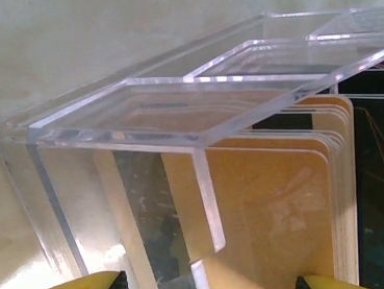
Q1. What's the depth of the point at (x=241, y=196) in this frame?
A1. Approximately 8.7 cm.

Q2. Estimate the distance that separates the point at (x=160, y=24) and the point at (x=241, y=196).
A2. I'd say 5.5 cm.

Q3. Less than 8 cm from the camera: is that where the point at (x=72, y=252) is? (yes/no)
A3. no

